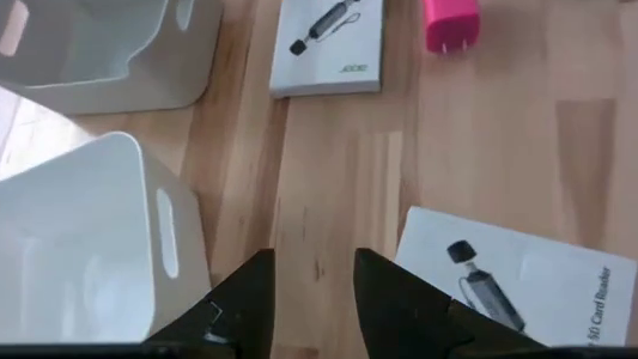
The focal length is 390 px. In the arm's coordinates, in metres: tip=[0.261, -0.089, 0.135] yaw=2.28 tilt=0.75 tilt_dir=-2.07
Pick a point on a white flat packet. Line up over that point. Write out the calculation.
White flat packet: at (523, 287)
Going straight down, the gripper lands at: (378, 309)
Gap right in the picture ≈ 0.082 m
Gap up in the picture ≈ 0.009 m
Picture right, in the arm's axes = (cos(yaw), sin(yaw)) = (cos(2.28), sin(2.28)) = (-0.651, 0.759)
Picture up, in the arm's axes = (-sin(yaw), cos(yaw)) = (-0.759, -0.651)
Move = gap right * picture right + gap up * picture up = 0.082 * (-0.651, 0.759) + 0.009 * (-0.759, -0.651) = (-0.060, 0.056) m
Target = tip + move = (0.261, -0.089) + (-0.060, 0.056) = (0.201, -0.033) m
Length of the move = sqrt((-0.060)^2 + 0.056^2) = 0.082 m
Lined up already (within 0.02 m)? 0.082 >= 0.02, so no
